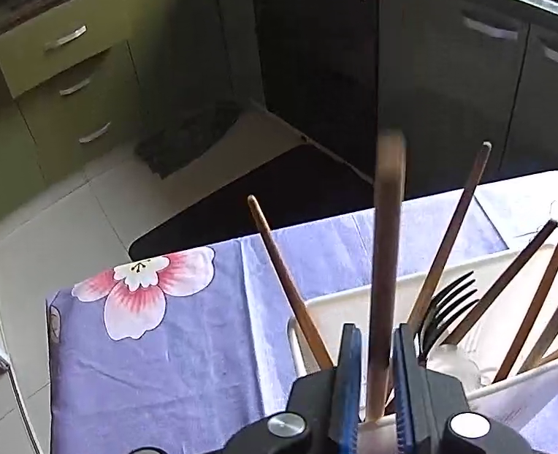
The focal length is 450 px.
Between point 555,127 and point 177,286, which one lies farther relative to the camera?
point 555,127

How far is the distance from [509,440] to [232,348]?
0.316m

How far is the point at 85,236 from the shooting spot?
1.576 m

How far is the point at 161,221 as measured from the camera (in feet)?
5.136

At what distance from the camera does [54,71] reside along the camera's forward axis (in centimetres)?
133.5

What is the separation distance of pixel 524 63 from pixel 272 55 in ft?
3.295

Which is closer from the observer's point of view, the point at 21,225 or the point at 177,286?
the point at 177,286

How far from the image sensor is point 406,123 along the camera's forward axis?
113.8 cm

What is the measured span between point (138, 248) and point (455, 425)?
1511 mm

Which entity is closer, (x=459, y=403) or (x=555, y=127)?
(x=459, y=403)

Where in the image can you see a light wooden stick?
(388,262)

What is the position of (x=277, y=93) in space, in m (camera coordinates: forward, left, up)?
(1.675, 0.019, 0.506)

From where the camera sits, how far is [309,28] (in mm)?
1270

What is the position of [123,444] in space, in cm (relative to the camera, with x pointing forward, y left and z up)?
(31.9, 13.4, -17.1)

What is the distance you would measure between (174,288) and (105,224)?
51.71 inches

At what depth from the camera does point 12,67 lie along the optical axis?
122.9cm

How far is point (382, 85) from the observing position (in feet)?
3.739

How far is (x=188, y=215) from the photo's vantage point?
1.562 metres

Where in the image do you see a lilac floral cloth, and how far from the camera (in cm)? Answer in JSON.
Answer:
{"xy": [174, 357], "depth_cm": 36.8}
